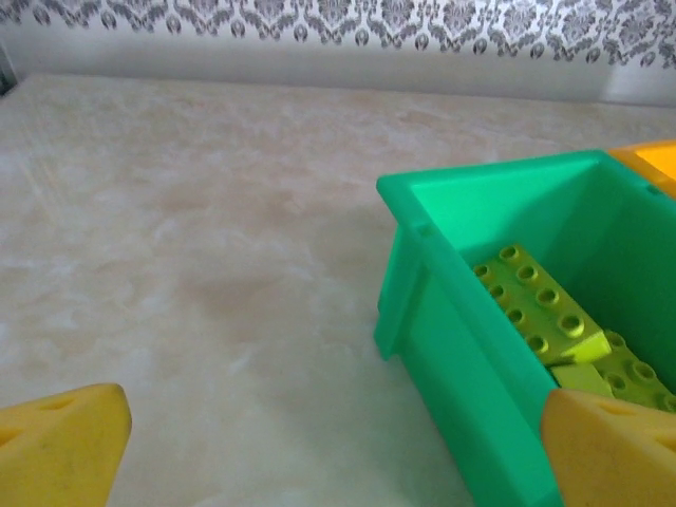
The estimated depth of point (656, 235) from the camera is 160 mm.
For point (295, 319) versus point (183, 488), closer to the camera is point (183, 488).
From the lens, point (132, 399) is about 175 mm away.
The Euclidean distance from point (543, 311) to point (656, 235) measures 51 mm.
